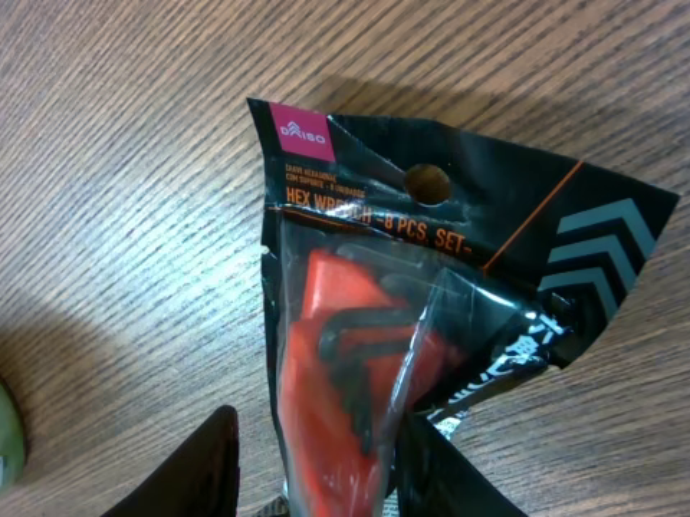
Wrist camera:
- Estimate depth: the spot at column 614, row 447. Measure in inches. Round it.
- 4 inches
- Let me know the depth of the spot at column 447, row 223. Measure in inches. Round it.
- 4 inches
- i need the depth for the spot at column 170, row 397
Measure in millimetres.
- 148 millimetres
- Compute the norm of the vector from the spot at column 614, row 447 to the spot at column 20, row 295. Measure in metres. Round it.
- 0.19 metres
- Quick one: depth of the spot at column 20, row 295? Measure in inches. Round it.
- 6 inches
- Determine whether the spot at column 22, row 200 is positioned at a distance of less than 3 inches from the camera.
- nope
